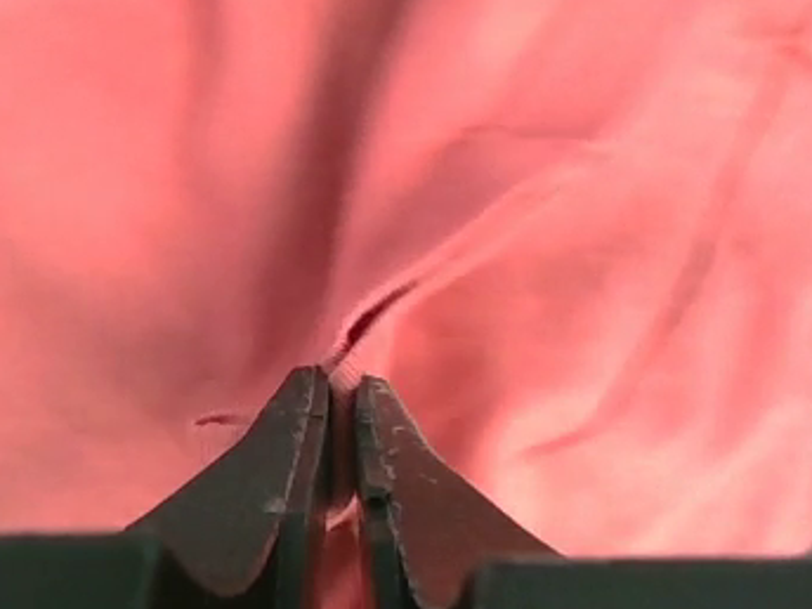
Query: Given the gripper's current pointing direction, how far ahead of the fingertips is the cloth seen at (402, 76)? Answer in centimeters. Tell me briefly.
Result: Something like 6.4 cm.
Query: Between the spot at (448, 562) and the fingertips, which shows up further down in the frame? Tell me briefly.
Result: In the frame, the spot at (448, 562) appears further down.
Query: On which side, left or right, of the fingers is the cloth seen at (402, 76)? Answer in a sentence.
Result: The answer is right.
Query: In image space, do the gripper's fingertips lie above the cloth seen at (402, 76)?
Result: No.
